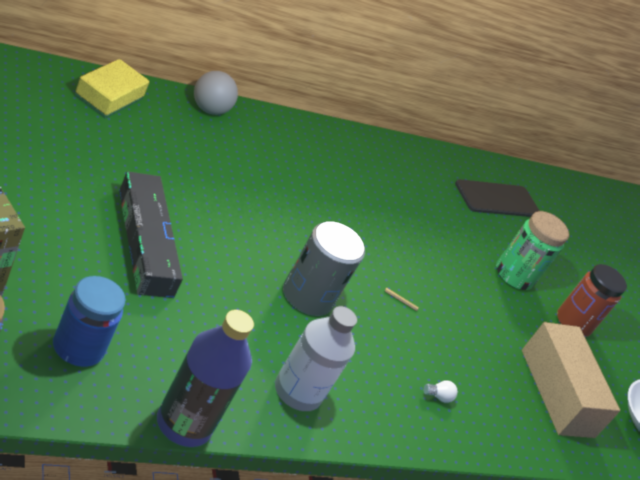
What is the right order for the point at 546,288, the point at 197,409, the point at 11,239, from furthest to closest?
the point at 546,288 > the point at 197,409 > the point at 11,239

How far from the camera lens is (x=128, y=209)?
57.05 inches

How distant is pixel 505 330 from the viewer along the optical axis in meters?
1.625

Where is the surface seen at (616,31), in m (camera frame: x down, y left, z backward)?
(-0.348, -0.495, -1.853)

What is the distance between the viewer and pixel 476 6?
69.30 inches

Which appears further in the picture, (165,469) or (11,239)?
(165,469)

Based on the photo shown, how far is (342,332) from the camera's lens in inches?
50.46

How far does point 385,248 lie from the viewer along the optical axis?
5.411ft

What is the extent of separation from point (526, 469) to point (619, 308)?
1.496 ft

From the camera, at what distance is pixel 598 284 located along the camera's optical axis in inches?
64.02

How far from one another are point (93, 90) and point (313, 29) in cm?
36.4

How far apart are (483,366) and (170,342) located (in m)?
0.460

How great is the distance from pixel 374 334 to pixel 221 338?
38.7 cm

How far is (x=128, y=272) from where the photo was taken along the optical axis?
1395 mm

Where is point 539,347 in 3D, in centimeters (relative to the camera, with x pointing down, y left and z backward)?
(15.2, -31.0, -157.0)

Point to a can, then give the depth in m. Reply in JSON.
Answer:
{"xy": [323, 268], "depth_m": 1.419}

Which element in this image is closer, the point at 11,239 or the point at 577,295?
the point at 11,239

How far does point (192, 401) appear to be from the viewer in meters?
1.191
